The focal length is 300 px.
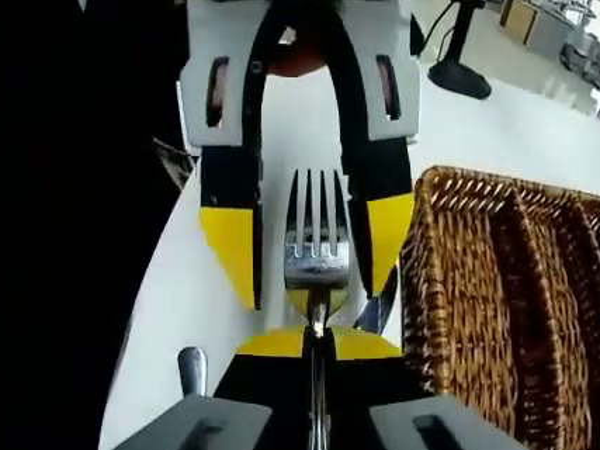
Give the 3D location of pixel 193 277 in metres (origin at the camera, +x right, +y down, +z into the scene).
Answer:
(-0.074, 0.038, 0.197)

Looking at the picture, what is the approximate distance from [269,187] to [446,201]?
144mm

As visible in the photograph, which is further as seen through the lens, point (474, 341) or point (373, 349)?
point (474, 341)

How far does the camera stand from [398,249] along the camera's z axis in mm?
127

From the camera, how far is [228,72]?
3.81 inches

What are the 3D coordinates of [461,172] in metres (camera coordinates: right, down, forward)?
(0.114, -0.036, 0.186)

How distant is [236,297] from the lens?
19.0 centimetres

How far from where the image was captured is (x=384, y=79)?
0.104 metres

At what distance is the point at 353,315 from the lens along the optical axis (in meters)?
0.183

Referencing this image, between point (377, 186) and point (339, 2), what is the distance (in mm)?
76

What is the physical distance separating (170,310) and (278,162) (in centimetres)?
15.5

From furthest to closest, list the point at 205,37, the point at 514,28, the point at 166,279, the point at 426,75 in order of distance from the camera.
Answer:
the point at 514,28, the point at 426,75, the point at 166,279, the point at 205,37

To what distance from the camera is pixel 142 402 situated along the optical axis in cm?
14.4

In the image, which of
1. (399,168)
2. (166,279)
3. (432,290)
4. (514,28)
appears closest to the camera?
(399,168)

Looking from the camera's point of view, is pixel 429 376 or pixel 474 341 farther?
pixel 474 341

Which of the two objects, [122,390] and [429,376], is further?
[122,390]

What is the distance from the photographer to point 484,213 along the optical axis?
0.710ft

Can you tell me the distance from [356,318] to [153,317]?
0.441ft

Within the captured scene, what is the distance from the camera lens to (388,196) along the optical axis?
0.394 feet

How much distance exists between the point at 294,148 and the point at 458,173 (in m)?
0.150

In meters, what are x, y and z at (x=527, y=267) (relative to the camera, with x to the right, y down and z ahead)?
(0.155, 0.034, 0.160)

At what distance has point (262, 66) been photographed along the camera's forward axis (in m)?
0.103
